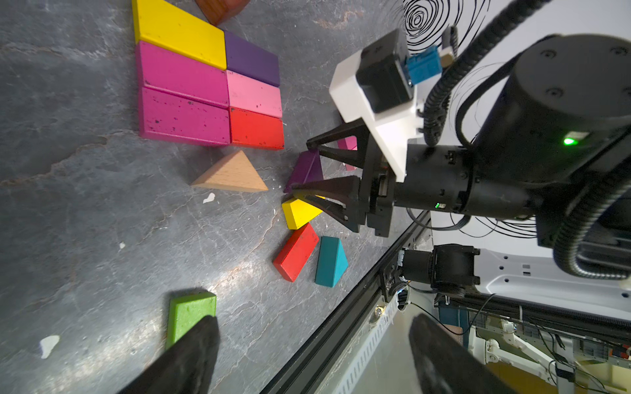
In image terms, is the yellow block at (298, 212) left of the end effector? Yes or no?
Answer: Yes
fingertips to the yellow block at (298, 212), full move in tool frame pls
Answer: Left by 16 mm, down by 37 mm, forward by 153 mm
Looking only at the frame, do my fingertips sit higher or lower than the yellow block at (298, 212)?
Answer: Lower
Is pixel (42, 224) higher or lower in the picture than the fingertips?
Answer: Higher
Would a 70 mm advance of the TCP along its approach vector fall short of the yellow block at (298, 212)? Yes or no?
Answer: Yes
